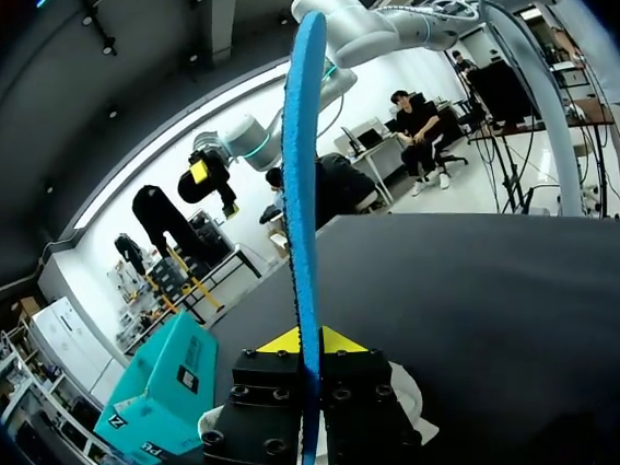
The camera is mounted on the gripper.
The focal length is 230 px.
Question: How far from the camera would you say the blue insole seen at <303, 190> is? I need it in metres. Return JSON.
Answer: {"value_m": 0.06}

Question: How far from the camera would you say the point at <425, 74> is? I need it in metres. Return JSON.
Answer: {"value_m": 3.52}

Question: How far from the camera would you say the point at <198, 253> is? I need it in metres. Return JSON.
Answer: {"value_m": 2.12}

